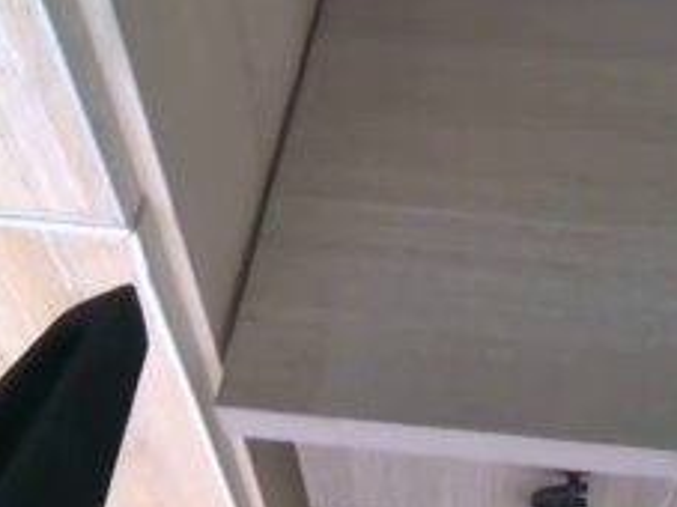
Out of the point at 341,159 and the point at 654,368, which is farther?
the point at 341,159

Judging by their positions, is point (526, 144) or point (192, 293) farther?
point (526, 144)

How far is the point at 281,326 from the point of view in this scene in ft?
1.55

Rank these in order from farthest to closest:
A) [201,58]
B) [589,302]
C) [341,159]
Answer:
1. [341,159]
2. [589,302]
3. [201,58]

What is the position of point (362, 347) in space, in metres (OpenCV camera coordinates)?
(0.011, 0.045, 0.462)

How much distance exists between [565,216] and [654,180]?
0.06m

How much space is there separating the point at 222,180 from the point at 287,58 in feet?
0.42

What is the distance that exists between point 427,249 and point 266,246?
0.08m

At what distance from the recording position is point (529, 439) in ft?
1.40

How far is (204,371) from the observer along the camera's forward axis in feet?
1.53

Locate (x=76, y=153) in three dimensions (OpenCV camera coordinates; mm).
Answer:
(-87, -32, 343)

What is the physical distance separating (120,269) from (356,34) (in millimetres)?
265

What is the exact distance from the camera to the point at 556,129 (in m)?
0.55

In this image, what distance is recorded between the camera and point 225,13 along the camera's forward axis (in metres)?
0.44

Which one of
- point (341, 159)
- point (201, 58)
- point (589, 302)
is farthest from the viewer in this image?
point (341, 159)

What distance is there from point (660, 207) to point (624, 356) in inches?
3.81

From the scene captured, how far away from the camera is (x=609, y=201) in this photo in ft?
1.68

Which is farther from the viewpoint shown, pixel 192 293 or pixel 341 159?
pixel 341 159

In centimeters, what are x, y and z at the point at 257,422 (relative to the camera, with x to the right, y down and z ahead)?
(-3.7, 7.8, 45.1)

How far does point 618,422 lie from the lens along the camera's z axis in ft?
1.41

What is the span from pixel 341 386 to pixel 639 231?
175 mm

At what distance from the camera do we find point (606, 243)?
494mm

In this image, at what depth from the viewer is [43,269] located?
0.40m
